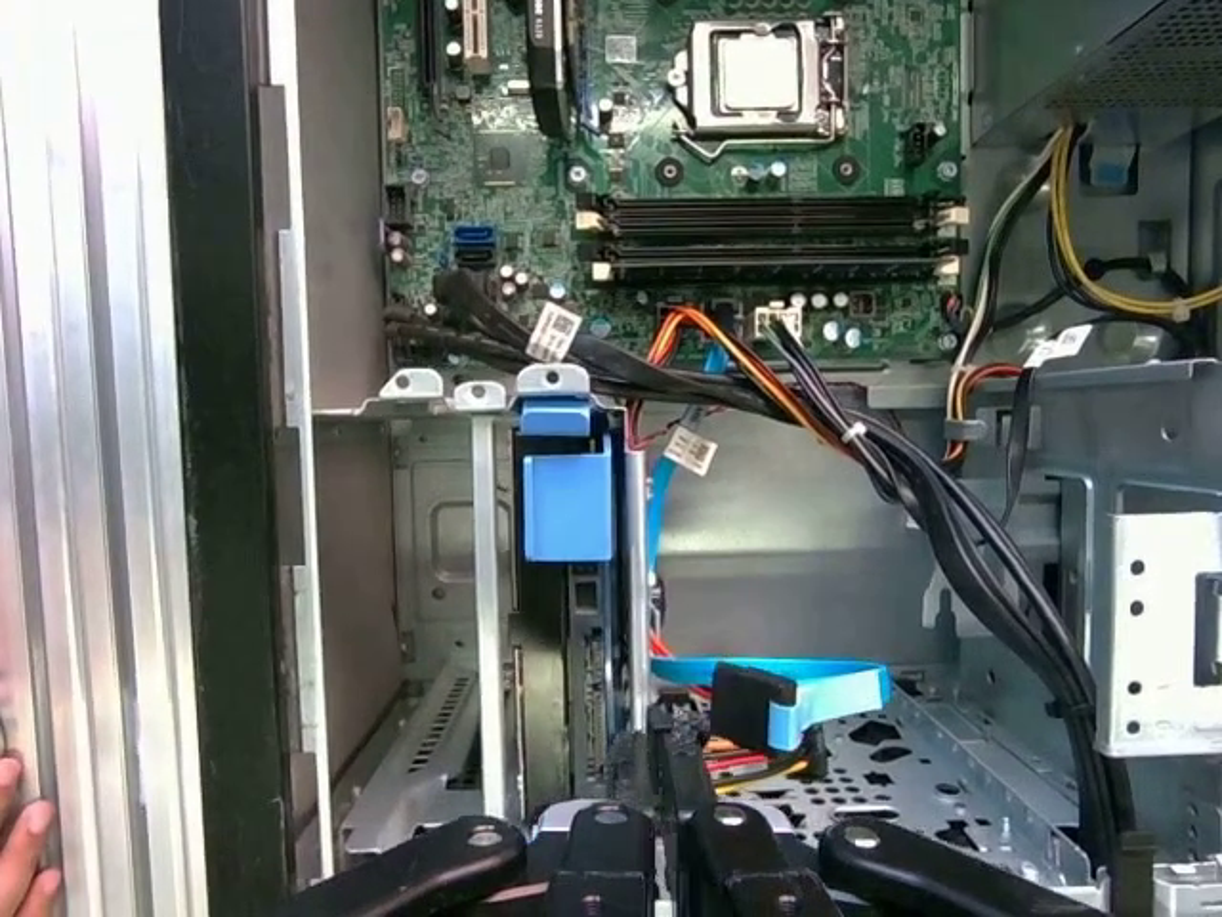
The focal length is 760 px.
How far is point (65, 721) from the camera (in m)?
0.34
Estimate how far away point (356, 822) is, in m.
0.21
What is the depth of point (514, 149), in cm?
31.7
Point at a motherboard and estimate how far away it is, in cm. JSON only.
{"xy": [745, 161], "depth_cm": 31.9}
